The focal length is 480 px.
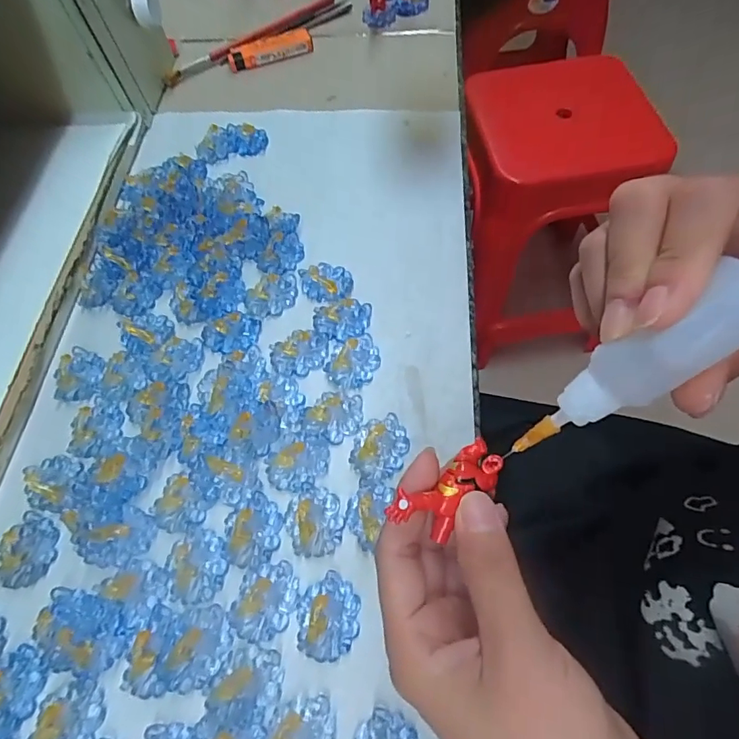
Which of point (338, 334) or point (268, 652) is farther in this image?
point (338, 334)

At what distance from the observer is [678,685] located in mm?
207

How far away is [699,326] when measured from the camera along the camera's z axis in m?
0.136

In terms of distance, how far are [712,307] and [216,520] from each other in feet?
0.794

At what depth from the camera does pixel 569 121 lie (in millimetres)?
751

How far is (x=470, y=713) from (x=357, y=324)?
8.61 inches

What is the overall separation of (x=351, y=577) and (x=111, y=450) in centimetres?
16.0

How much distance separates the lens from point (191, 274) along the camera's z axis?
0.327 metres

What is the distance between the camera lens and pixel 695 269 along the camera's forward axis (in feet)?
0.444

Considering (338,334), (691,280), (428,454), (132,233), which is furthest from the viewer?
(132,233)

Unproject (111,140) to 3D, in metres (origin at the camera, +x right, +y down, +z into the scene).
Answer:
(-0.211, -0.187, 0.389)

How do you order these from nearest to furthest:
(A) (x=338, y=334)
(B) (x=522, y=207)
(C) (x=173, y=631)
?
(C) (x=173, y=631) → (A) (x=338, y=334) → (B) (x=522, y=207)

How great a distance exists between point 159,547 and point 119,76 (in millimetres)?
360

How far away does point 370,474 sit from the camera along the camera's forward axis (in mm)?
265

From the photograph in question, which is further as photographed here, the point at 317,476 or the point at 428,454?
the point at 317,476

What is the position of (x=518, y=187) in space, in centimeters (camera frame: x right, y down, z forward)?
(22.5, -27.6, 72.2)

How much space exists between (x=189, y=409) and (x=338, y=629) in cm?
15.0

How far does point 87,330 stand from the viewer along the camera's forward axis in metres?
0.322

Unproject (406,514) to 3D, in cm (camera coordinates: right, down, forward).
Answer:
(1.3, 5.2, 17.0)

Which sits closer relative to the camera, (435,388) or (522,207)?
(435,388)

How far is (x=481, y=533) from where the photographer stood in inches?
6.55

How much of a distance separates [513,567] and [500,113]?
78.1 centimetres

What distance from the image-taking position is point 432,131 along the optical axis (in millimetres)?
395
